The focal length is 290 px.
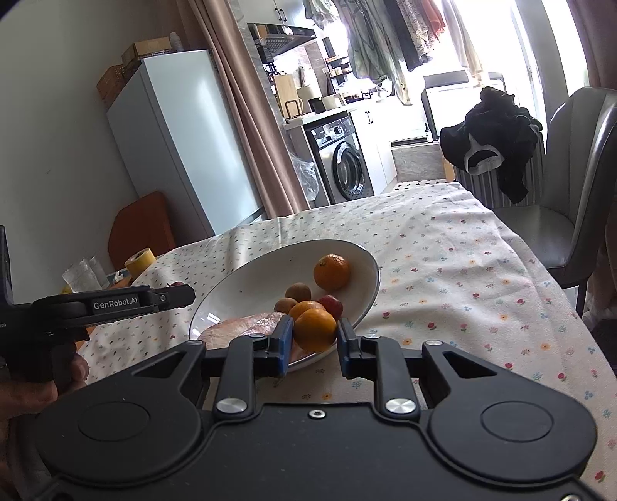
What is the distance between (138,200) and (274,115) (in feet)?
2.62

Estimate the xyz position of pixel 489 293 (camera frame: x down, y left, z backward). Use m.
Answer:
(0.037, -0.163, -0.234)

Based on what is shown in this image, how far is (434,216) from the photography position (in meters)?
0.39

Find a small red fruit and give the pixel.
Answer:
(331, 305)

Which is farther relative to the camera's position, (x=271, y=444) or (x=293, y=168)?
(x=293, y=168)

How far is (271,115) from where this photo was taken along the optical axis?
1.30 metres

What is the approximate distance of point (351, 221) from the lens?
476mm

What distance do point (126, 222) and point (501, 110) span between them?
1.74 m

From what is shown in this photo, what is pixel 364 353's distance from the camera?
95 mm

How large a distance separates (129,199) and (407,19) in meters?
2.03

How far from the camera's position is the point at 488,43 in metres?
1.34

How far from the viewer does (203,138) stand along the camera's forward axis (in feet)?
3.55

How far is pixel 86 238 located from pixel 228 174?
2.635 feet

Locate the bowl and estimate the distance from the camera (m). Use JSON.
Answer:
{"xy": [265, 269], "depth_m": 0.367}

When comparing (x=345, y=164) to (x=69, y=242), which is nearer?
(x=69, y=242)

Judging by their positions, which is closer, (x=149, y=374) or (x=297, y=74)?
(x=149, y=374)

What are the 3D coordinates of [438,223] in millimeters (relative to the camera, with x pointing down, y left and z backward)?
(-42, -168, -372)

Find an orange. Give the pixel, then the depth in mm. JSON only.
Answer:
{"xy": [314, 329], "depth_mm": 124}

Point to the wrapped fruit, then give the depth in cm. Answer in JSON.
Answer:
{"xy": [247, 324], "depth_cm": 26.9}

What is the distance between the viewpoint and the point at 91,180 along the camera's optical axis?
3.559 ft

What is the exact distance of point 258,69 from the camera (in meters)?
1.23
